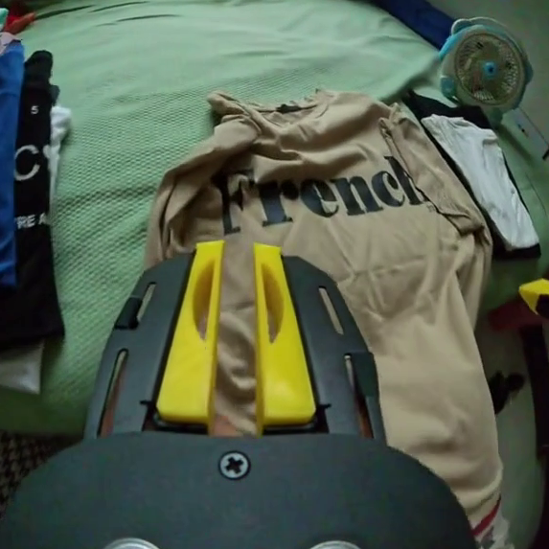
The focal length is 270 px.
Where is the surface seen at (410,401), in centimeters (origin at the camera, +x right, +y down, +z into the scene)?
(16.0, 14.6, 27.5)

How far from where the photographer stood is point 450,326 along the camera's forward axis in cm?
31.5

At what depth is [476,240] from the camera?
0.370 meters

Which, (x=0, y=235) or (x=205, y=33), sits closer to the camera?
(x=0, y=235)

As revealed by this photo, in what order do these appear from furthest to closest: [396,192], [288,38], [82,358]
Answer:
[288,38] → [396,192] → [82,358]

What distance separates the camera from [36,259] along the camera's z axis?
0.651 feet

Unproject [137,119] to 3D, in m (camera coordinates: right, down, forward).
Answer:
(-0.191, -0.222, 0.312)

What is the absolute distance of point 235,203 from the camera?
306mm

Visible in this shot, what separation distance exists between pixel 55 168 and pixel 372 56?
0.792 m

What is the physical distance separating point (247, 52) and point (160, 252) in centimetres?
48.2

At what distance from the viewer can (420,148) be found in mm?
416

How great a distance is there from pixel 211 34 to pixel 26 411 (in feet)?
2.548

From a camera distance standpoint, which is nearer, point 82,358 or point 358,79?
point 82,358

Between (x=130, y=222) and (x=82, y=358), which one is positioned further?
(x=130, y=222)

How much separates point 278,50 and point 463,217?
0.502 meters

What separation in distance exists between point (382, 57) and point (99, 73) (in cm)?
73.0

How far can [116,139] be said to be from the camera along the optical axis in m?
0.292

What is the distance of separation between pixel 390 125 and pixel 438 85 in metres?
0.454

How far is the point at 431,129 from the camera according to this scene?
432mm

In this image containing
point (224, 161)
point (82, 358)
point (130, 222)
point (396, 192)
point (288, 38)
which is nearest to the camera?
point (82, 358)

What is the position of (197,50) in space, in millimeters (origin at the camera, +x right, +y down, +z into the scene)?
(-142, -455, 416)

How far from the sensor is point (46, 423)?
208mm

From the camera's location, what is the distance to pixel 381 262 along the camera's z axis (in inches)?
12.68
